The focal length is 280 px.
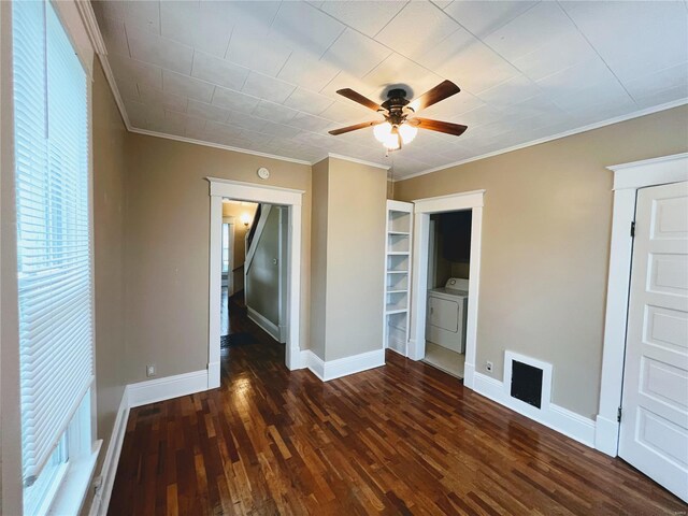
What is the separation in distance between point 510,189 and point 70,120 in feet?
10.7

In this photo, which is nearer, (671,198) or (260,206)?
(671,198)

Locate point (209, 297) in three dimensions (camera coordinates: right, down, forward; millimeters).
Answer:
(-1436, 418, 2977)

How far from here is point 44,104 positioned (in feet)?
3.00

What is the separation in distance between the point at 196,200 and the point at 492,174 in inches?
123

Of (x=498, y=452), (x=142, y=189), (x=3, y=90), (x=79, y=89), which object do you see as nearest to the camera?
(x=3, y=90)

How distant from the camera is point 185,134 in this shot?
270cm

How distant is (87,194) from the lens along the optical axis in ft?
4.38

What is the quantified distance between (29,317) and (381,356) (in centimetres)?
339

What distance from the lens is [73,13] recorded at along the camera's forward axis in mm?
1143

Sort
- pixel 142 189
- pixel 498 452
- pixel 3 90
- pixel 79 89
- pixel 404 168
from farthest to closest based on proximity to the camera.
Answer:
pixel 404 168 → pixel 142 189 → pixel 498 452 → pixel 79 89 → pixel 3 90

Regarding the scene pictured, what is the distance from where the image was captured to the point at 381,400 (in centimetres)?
289

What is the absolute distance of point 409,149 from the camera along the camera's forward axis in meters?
2.99

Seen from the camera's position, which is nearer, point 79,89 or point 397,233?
point 79,89

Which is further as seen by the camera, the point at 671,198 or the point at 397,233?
the point at 397,233

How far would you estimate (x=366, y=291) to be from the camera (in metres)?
3.56

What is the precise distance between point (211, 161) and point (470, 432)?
3569 millimetres

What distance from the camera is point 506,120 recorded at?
2260 mm

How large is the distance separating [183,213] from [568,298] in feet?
12.1

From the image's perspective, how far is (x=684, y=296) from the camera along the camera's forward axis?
1828 mm

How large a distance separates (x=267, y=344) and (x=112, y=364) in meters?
2.50

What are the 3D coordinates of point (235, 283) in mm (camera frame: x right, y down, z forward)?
(-3034, 710, 7855)

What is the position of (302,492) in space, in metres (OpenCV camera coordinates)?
(-0.26, 1.50, 1.79)
